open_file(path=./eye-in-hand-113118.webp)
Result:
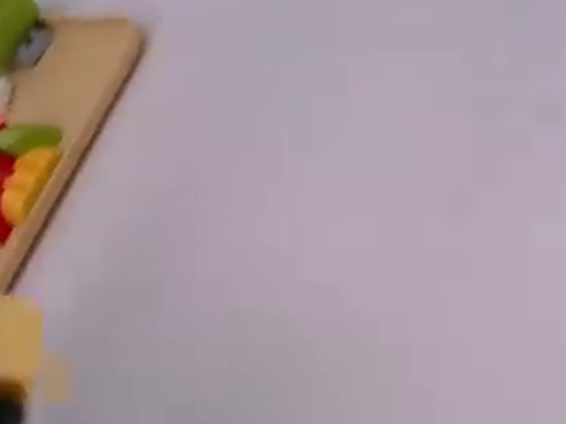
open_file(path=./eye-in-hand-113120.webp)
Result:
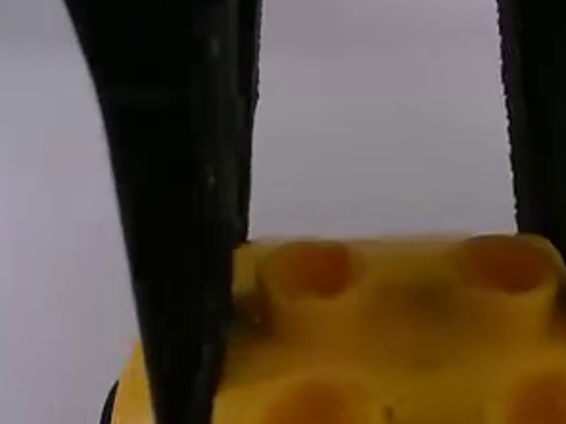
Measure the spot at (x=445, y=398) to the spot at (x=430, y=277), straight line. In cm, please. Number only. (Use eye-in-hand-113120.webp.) 1.3
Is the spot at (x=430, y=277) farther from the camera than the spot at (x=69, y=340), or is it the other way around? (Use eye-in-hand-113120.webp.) spot at (x=69, y=340)
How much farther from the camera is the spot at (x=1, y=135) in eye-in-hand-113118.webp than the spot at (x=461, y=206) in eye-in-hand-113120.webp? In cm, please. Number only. 37.2
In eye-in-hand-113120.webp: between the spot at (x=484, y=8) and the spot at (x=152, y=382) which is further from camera spot at (x=484, y=8)
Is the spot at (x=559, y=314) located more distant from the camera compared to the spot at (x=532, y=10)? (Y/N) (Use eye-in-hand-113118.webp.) N.
